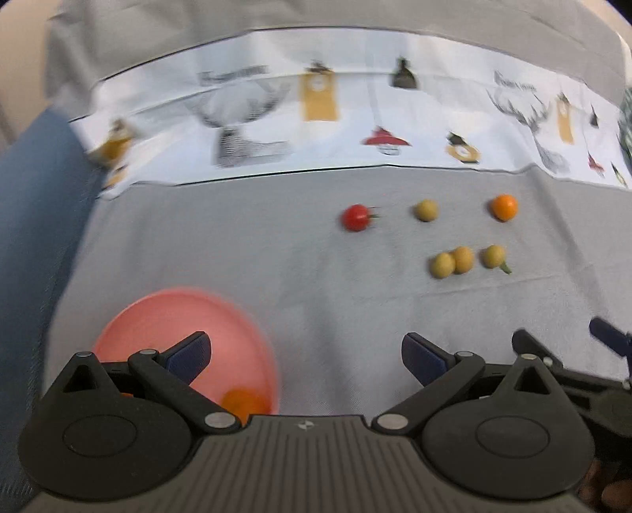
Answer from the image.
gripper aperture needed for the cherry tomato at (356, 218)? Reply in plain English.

Just about 3.5 centimeters.

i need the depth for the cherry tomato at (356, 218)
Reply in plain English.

It's roughly 33.5 centimeters from the lens.

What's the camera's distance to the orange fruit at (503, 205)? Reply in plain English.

That's 34.0 centimeters.

